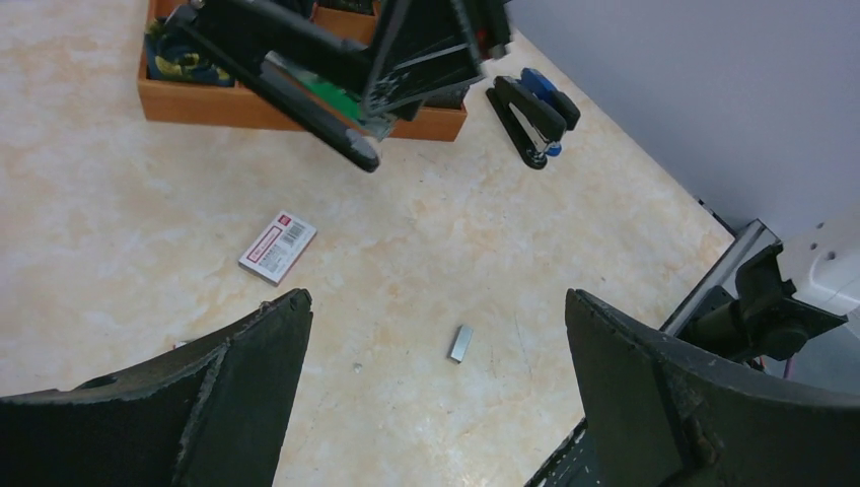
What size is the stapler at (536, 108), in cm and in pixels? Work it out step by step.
Physical span ≈ 11.7 cm
Edges: (519, 79), (560, 151)
Span in pixels = √((560 − 519)² + (151 − 79)²) = 83 px
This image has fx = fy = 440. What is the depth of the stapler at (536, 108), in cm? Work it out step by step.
Depth = focal length × physical span ÷ span in pixels = 440 × 11.7 ÷ 83 = 62.0 cm
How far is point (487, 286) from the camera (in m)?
0.47
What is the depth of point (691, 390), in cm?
7.6
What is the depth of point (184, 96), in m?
0.43
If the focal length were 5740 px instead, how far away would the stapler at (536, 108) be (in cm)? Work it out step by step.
Depth = focal length × physical span ÷ span in pixels = 5740 × 11.7 ÷ 83 = 809.1 cm
